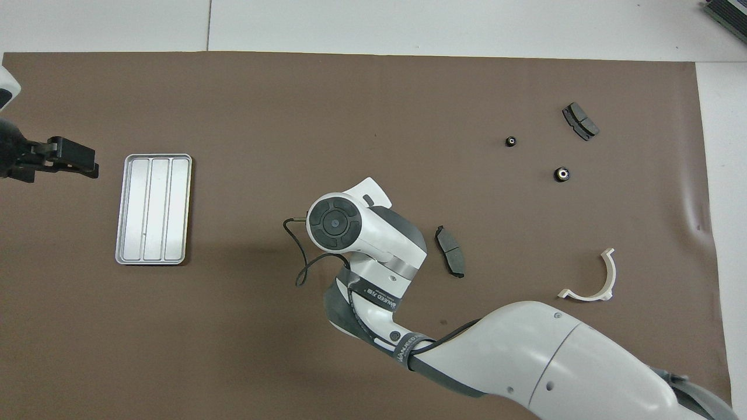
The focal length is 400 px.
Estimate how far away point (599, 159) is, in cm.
89.7
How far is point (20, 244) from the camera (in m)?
0.86
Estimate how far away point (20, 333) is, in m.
0.83
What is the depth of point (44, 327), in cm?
83.2
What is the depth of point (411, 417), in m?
0.82
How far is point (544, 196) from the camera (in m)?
0.89
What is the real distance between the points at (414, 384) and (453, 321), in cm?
15.4
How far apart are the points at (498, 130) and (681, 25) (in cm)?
52.5
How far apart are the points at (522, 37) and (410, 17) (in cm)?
26.9
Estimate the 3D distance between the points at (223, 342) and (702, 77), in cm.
123.3
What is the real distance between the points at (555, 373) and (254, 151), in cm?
73.2
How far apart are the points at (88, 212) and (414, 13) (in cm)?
86.4
